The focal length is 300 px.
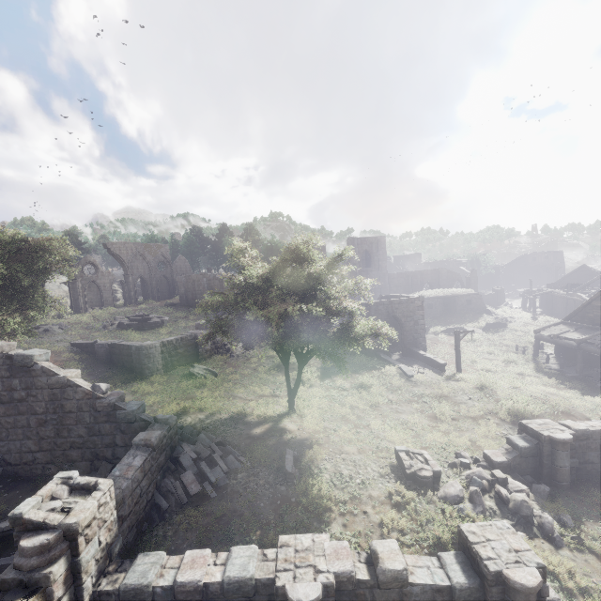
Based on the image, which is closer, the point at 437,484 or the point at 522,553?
the point at 522,553

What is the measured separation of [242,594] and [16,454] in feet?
34.6

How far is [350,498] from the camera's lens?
10.8m

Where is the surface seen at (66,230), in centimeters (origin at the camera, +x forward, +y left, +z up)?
(5853, 4564, 1363)

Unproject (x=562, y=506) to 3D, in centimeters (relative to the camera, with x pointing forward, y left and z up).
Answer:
(1047, -914, -718)

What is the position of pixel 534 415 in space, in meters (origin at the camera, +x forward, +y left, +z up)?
(16.33, -12.73, -6.25)

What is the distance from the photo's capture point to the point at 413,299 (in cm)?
2692

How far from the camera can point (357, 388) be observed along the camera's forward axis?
2006cm

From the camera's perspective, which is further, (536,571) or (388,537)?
(388,537)

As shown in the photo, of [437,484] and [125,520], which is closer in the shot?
[125,520]

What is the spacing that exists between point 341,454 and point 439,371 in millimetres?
12734

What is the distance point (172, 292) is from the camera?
2105 inches

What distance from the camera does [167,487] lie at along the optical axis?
10531 mm

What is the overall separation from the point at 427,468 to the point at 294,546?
662cm

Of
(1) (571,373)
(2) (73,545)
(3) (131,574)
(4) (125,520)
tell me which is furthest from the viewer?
(1) (571,373)

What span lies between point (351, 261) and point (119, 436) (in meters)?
40.1

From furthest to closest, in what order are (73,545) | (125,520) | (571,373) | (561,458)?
(571,373), (561,458), (125,520), (73,545)

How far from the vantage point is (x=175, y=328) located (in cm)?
3466

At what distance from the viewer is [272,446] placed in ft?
44.2

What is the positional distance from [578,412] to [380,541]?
1599 centimetres

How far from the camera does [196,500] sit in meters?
10.6

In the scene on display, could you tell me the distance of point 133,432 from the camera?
1141cm

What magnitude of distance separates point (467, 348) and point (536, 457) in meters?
19.9
